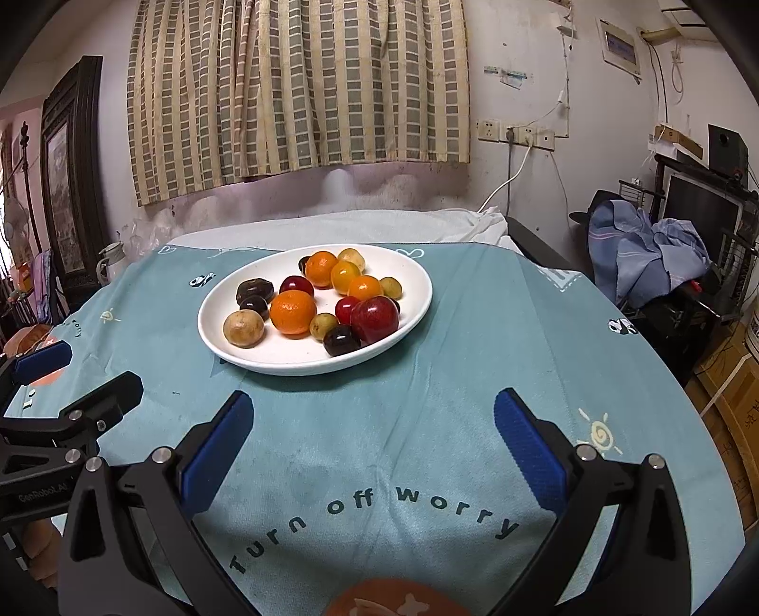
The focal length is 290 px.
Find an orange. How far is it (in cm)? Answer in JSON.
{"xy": [293, 309], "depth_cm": 26.7}
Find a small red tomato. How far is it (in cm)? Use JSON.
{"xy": [293, 283], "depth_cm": 30.7}
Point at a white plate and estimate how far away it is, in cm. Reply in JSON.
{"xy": [283, 356], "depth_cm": 26.0}
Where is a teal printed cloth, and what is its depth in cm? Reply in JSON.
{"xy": [380, 467], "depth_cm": 16.7}
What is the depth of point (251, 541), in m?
0.119
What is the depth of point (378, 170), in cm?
102.0
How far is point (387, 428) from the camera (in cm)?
19.3
